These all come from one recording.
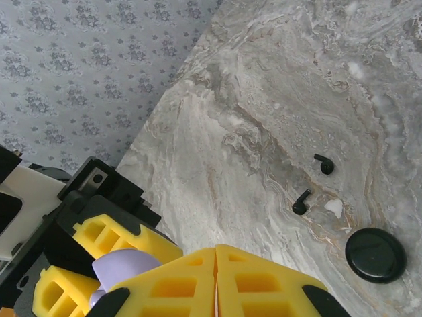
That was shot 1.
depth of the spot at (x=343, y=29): 370 mm
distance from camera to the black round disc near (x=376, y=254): 235 mm
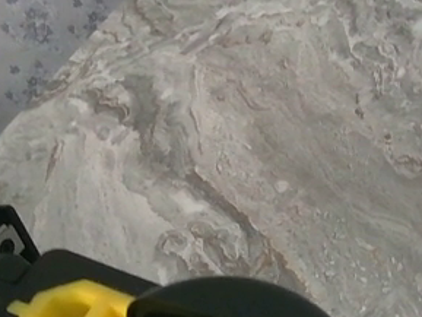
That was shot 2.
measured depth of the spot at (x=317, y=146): 443 mm
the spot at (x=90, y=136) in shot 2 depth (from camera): 581 mm
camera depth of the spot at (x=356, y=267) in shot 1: 242 mm
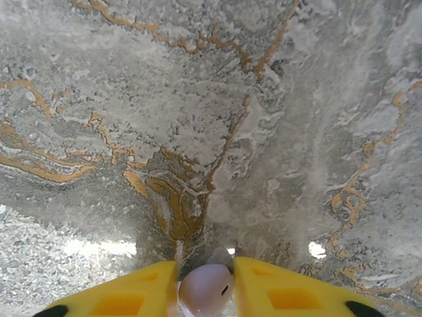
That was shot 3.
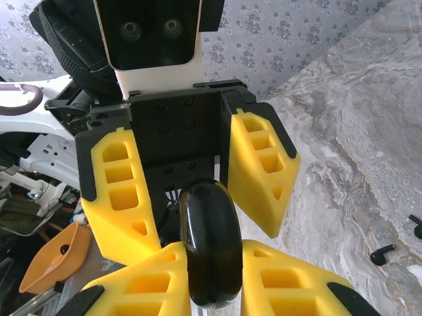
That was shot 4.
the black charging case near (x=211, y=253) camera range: 79 mm
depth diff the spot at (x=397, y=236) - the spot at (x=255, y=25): -334 mm
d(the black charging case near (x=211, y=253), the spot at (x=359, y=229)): 347 mm
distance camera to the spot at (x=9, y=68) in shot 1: 552 mm
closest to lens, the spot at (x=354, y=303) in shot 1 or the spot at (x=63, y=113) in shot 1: the spot at (x=354, y=303) in shot 1
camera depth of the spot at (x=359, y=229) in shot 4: 351 mm
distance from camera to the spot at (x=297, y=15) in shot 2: 536 mm
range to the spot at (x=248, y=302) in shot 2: 101 mm
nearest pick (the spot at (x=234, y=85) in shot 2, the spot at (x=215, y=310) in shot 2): the spot at (x=215, y=310) in shot 2
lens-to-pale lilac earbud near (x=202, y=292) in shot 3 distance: 88 mm
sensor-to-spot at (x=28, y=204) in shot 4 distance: 2549 mm
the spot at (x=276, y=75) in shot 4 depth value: 737 mm
